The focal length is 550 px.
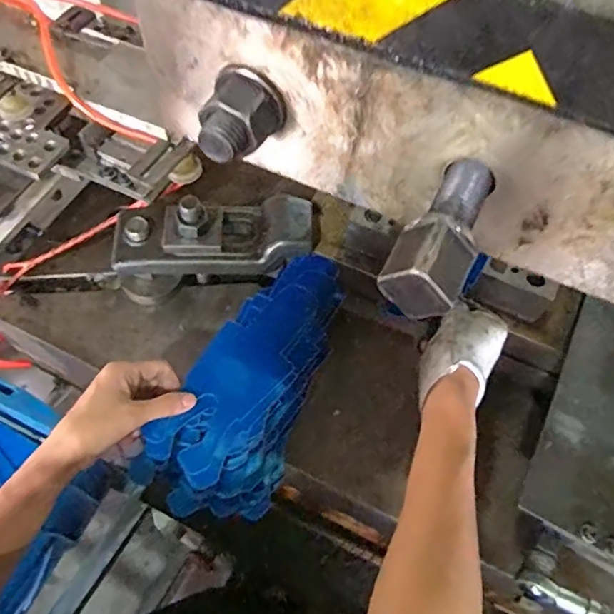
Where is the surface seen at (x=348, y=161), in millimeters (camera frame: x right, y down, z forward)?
(23, -83, 313)

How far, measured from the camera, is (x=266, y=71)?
0.287 m

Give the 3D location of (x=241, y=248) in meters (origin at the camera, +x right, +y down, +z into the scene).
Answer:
(-0.067, -0.060, 0.560)

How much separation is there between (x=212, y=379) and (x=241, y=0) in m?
0.298

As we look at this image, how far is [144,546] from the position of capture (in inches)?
47.82

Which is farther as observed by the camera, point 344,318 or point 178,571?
point 178,571

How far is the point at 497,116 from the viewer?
248 millimetres

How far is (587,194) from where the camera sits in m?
0.258

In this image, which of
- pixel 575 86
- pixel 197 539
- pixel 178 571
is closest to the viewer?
pixel 575 86

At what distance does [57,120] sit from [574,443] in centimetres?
58.7

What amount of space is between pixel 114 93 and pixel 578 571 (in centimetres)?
59.3

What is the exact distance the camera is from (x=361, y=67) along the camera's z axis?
259 millimetres

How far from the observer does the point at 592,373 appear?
48.5cm

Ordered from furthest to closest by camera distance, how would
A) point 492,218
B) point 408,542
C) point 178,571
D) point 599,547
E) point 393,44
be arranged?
1. point 178,571
2. point 599,547
3. point 408,542
4. point 492,218
5. point 393,44

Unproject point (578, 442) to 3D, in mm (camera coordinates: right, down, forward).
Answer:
(226, 112, 455)

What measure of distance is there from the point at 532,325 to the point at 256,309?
260 millimetres

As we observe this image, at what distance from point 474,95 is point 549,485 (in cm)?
33.0

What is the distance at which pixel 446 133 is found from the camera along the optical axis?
0.267m

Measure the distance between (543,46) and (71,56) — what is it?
0.437m

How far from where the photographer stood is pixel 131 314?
58.5 cm

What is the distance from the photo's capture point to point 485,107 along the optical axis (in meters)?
0.247

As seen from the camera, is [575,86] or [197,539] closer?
[575,86]
